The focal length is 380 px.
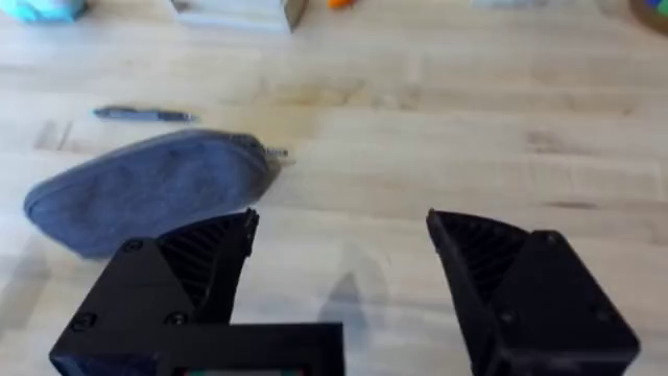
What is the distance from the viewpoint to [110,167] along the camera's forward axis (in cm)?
36.0

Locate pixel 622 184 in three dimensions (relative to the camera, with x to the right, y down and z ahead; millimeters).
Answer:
(281, 2, 378)

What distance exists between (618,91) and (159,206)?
0.51 m

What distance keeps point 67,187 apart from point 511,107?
0.46 m

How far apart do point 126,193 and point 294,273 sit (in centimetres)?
18.3

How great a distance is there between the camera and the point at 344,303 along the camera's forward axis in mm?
371

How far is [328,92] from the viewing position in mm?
472

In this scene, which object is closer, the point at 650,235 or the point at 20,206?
the point at 650,235

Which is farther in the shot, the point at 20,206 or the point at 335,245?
the point at 20,206

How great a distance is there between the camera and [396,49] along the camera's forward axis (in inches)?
19.21

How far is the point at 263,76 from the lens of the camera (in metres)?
0.49

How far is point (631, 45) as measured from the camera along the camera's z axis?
447 mm

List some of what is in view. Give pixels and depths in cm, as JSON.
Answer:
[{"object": "pen", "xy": [144, 115], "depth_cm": 48.9}, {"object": "bag", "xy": [146, 188], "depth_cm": 37.6}]

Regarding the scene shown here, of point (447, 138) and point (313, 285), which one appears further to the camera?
point (447, 138)

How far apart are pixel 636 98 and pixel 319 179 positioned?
0.36 meters

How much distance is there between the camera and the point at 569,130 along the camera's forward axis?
40.9 cm

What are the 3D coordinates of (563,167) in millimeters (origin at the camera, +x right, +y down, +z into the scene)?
(231, -16, 393)

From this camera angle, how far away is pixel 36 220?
37.2cm
